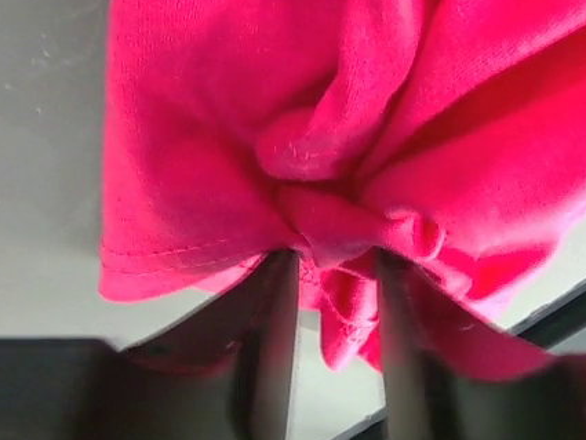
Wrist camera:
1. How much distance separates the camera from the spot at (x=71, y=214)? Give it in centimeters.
~13.2 cm.
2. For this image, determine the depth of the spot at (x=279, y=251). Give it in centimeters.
~12.8 cm.
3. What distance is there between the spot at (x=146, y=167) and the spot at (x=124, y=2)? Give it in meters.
~0.035 m.
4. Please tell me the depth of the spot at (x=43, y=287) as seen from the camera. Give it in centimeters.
~15.0 cm.
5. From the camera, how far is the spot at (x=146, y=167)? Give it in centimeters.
~11.4 cm.
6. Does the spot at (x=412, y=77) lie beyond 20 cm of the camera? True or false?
False.
